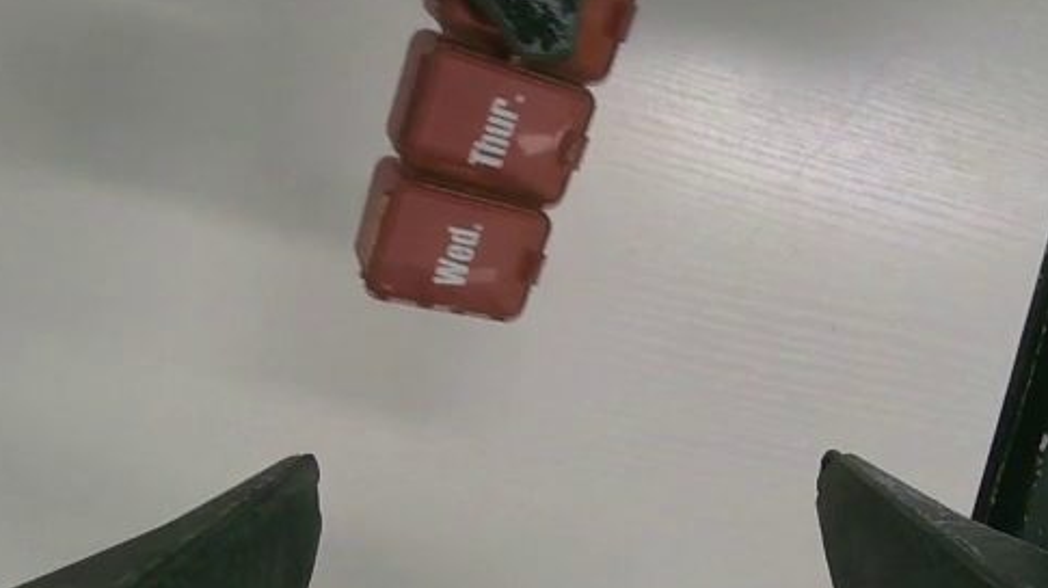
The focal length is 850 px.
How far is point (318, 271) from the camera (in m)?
0.341
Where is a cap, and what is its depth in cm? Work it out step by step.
Location: (439, 247)
Opposite edges: (363, 222), (539, 268)
Size in the image = √((539 - 363)² + (268 - 222)²) = 182 px
Actual size ≈ 4.0 cm
Depth = focal length × actual size / size in the image = 850 × 4.0 / 182 = 18.7 cm
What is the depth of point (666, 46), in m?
0.337
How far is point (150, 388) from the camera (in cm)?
34.3
